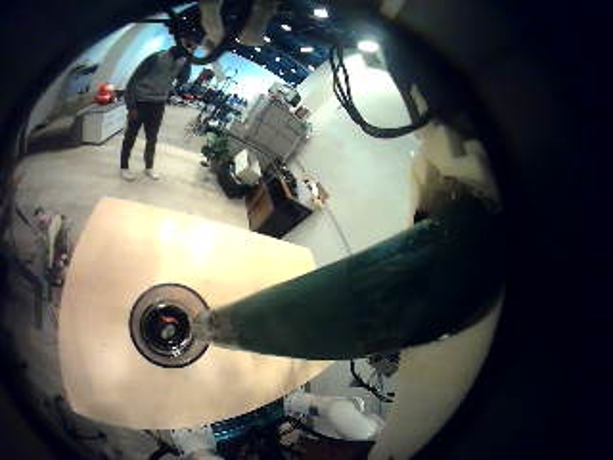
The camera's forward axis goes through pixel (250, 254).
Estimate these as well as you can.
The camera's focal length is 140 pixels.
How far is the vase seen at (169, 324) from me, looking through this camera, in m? It's about 0.26 m away.
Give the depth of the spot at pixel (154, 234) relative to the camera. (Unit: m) Somewhere near 0.43 m.
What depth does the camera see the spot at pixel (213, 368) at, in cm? 35 cm from the camera.
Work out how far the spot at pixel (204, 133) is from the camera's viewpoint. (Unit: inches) The camera is 99 in from the spot at pixel (204, 133).
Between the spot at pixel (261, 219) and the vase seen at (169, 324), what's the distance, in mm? Around 1549 mm, point to point.
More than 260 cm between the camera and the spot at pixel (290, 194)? no
